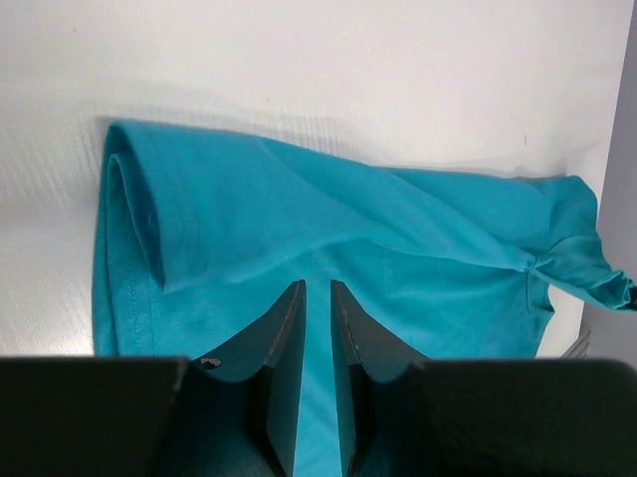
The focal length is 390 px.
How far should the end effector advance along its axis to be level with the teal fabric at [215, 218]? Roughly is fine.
Roughly 0.05m.

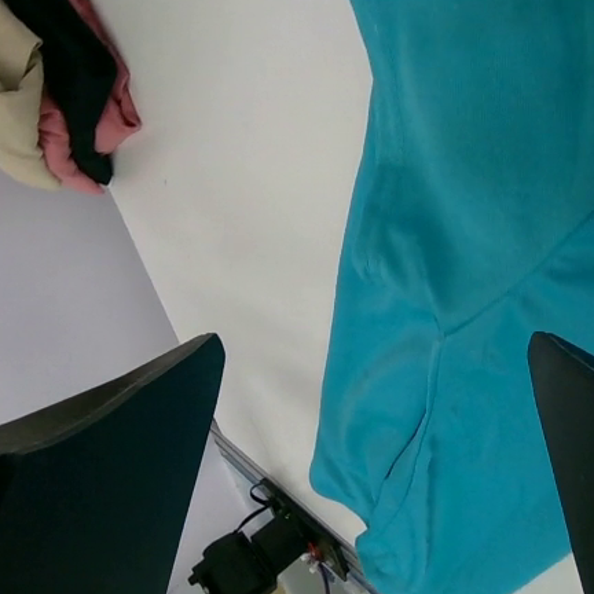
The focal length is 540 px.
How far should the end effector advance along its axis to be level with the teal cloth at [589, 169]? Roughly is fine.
Roughly 0.07m.

